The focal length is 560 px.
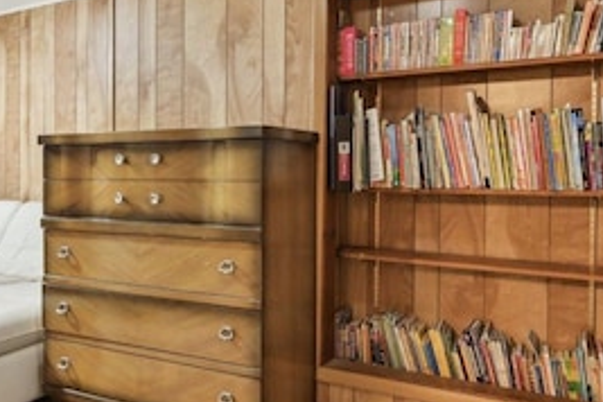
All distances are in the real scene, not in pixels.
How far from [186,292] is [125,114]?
105 centimetres

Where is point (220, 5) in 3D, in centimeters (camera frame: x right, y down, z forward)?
(-37, -86, 238)

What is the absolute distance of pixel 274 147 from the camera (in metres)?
1.94

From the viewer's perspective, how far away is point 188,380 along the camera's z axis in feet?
6.64

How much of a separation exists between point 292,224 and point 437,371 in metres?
0.79

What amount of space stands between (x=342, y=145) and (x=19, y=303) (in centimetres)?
158

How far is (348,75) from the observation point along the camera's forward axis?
7.41 ft

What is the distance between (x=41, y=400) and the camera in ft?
8.02

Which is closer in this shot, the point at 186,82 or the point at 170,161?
the point at 170,161

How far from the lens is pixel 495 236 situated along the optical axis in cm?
228

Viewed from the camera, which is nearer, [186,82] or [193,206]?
[193,206]

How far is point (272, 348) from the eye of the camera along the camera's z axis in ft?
6.48

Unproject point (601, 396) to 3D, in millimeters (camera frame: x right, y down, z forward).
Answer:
(987, 644, 2068)

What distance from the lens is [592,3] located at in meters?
1.93

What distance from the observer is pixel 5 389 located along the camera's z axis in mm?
2215

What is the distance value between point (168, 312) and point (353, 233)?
865 millimetres

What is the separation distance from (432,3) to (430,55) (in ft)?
0.91

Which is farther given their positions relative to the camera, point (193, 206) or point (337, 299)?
point (337, 299)

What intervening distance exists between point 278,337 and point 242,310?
189 millimetres

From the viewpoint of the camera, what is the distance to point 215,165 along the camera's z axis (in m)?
1.94

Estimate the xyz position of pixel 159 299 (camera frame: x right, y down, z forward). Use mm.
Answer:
(-536, 355, 2055)
